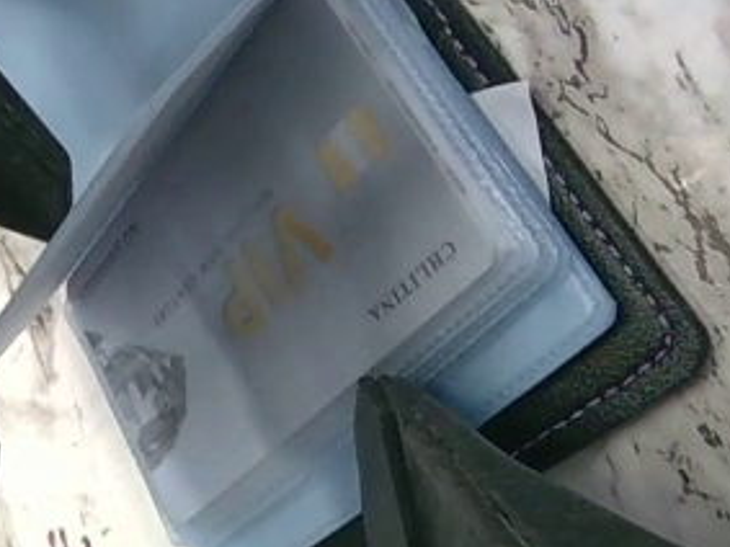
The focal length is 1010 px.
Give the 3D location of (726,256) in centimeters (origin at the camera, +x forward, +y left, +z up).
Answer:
(12.9, -4.3, 0.2)

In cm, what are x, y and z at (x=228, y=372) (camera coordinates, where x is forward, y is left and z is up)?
(16.6, 2.3, -1.6)

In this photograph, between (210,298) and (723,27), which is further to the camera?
(210,298)

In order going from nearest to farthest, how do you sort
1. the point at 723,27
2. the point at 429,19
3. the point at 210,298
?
1. the point at 723,27
2. the point at 429,19
3. the point at 210,298

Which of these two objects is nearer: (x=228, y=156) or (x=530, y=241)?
(x=530, y=241)

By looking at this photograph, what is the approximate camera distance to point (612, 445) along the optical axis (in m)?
0.140

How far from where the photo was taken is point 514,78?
0.467ft

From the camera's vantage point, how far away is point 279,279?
15.8 centimetres

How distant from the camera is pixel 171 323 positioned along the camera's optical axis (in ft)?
0.569

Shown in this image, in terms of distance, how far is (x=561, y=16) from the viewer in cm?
13.9

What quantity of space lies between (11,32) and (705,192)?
0.458 feet

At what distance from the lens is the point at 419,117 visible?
0.462 feet

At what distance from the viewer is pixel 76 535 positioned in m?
0.227

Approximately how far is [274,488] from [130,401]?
0.117 ft

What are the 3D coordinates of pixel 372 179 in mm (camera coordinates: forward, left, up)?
(146, -1, 13)

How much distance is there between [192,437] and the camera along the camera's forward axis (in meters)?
0.172

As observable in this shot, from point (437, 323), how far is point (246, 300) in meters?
0.036

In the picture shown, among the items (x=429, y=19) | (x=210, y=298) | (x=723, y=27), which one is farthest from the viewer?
(x=210, y=298)

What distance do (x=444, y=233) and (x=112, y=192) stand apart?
0.199 ft

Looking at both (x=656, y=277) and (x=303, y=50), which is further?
(x=303, y=50)

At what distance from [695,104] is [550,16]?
0.023 metres

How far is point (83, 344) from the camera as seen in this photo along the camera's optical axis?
0.622 feet

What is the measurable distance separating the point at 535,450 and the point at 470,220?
0.032 m
